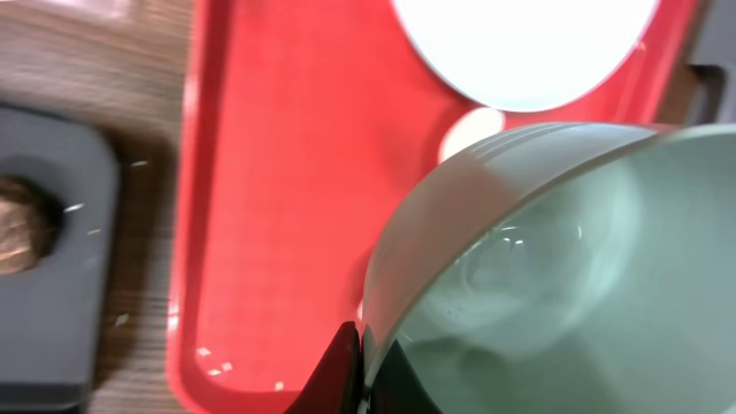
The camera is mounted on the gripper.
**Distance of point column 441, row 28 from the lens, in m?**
0.215 metres.

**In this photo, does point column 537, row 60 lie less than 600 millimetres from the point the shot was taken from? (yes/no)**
Yes.

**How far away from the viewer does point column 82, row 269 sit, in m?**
0.197 metres.

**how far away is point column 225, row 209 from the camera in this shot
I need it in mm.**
211 millimetres.

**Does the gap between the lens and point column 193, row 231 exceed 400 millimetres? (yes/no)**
No.

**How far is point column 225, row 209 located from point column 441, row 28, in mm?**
162 millimetres.

